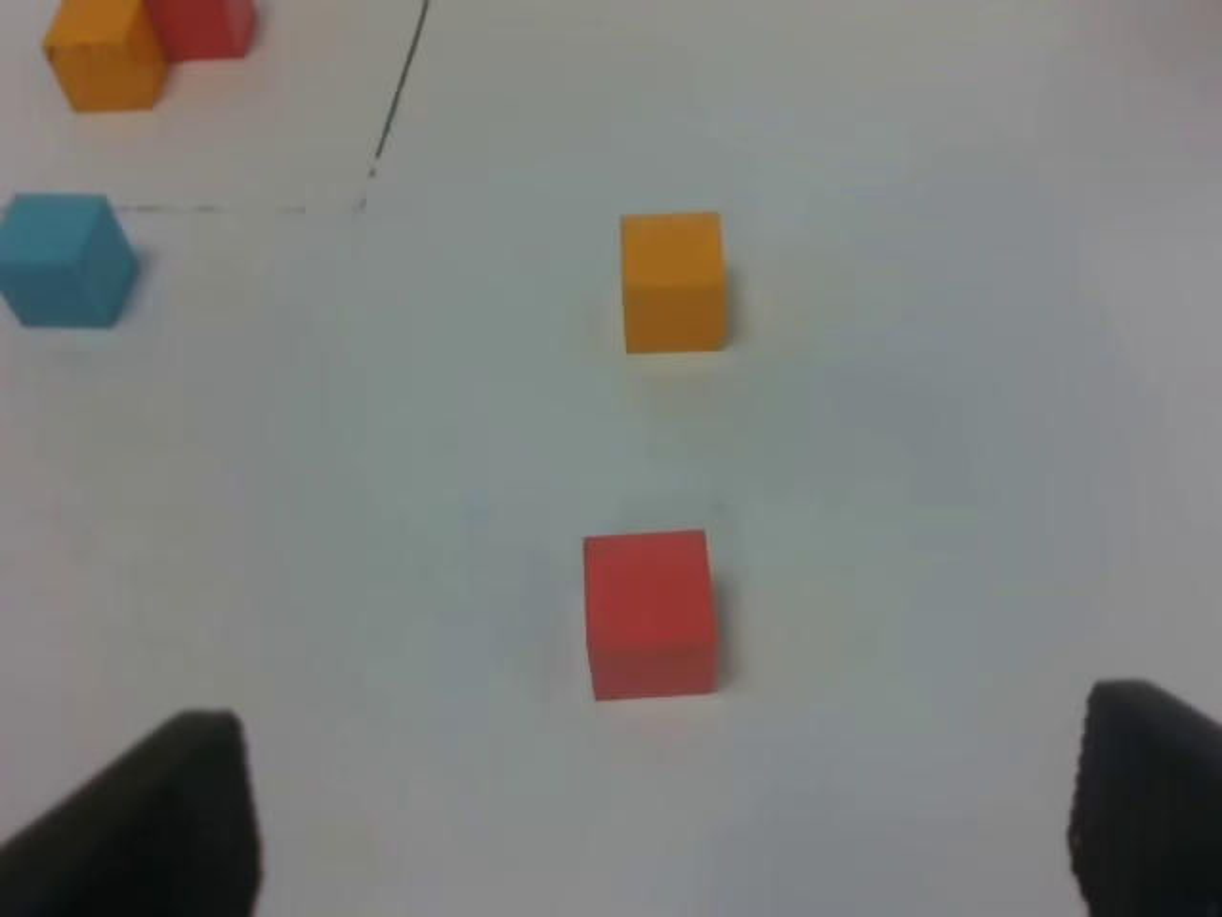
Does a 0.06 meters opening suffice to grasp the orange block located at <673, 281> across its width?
Yes
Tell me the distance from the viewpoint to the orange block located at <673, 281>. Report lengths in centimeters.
42.9
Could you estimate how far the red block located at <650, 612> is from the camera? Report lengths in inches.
13.6
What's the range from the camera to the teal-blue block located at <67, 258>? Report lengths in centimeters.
43.5
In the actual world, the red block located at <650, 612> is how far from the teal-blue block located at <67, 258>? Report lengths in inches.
10.2
